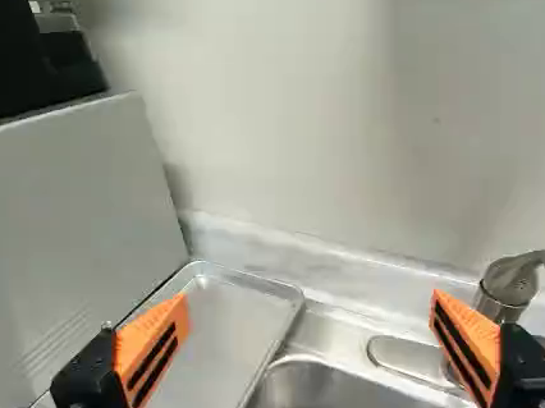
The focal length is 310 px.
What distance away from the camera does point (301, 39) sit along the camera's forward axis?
38.1 cm

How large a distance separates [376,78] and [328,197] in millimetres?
175

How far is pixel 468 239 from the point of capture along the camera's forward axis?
388 mm

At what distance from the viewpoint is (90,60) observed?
0.40 metres

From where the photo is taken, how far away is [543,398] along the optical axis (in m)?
0.09

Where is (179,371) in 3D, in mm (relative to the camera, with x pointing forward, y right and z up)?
(417, -126, -231)

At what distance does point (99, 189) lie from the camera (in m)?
0.41

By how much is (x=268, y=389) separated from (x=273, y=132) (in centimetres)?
36.3

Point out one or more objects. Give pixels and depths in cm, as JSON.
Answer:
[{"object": "shallow metal tray", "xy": [205, 377], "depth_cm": 40.4}]

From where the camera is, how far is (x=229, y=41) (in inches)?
16.73

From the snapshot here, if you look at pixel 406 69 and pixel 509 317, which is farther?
pixel 406 69

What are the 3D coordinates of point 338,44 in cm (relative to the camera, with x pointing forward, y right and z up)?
(36.4, 7.8, 18.5)

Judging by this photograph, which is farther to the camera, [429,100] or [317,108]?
[317,108]

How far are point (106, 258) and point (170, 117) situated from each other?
241mm

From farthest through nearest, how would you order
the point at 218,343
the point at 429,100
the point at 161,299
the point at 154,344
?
the point at 161,299, the point at 218,343, the point at 429,100, the point at 154,344

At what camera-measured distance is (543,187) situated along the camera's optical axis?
1.055 feet

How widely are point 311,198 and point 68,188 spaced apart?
0.31 meters

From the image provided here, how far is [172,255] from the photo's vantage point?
1.771ft
